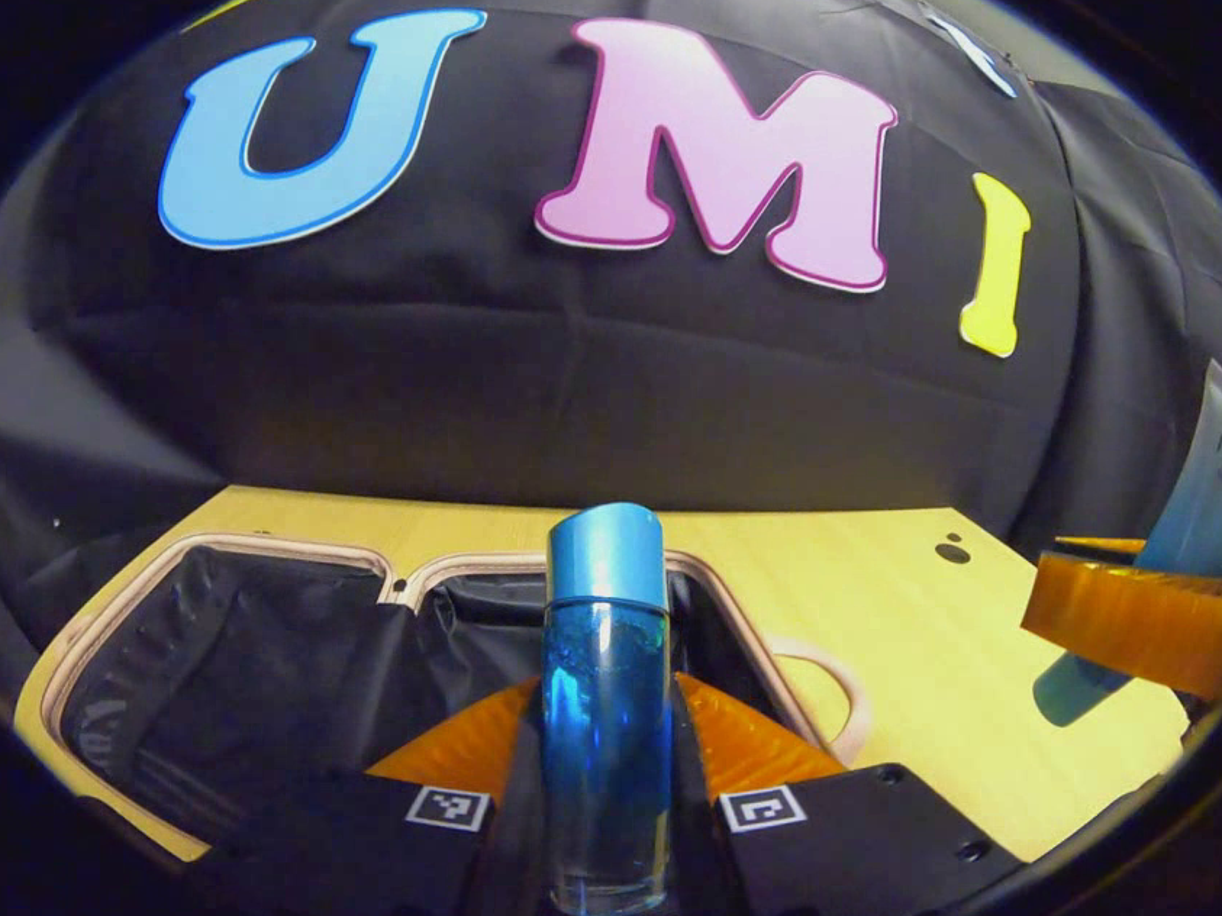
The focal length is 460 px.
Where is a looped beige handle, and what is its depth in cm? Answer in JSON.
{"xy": [825, 664], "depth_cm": 33.2}
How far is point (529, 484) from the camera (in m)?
0.51
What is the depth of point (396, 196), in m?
0.30
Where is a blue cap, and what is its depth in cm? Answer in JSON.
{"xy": [606, 541], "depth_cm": 13.1}
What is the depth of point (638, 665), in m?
0.11
